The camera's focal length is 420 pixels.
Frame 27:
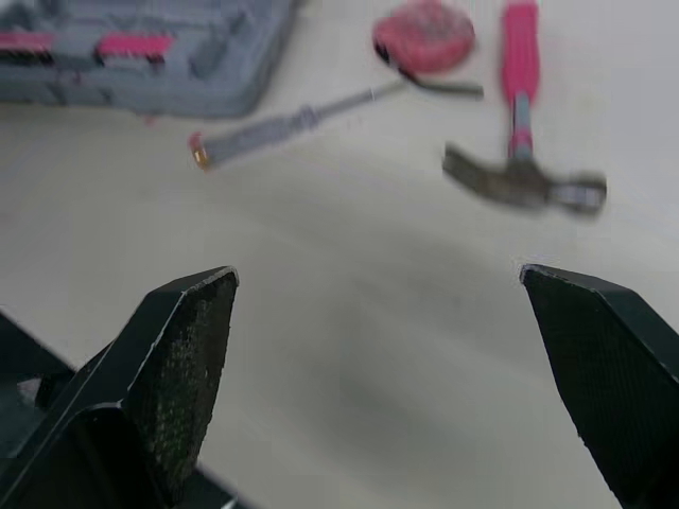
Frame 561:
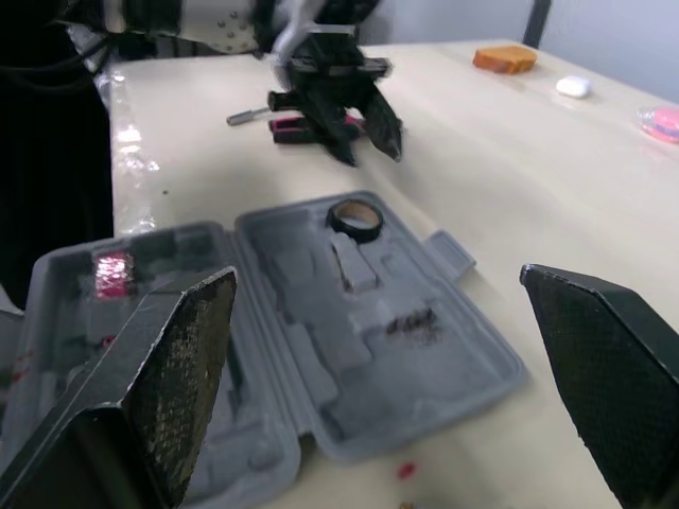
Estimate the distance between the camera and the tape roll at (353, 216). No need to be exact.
0.34 metres

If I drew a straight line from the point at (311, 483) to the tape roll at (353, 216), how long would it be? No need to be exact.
0.20 metres

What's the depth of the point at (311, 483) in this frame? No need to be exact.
0.19 metres

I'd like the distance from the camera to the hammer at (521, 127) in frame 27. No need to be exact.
0.22 metres

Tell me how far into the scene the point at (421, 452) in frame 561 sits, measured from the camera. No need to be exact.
0.20 metres

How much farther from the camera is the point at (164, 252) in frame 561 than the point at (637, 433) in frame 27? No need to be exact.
0.23 metres

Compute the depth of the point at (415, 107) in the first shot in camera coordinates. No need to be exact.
0.24 metres

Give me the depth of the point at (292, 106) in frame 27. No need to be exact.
0.24 metres

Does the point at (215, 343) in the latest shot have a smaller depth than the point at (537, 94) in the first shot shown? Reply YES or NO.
YES

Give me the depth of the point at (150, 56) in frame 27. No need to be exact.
0.25 metres

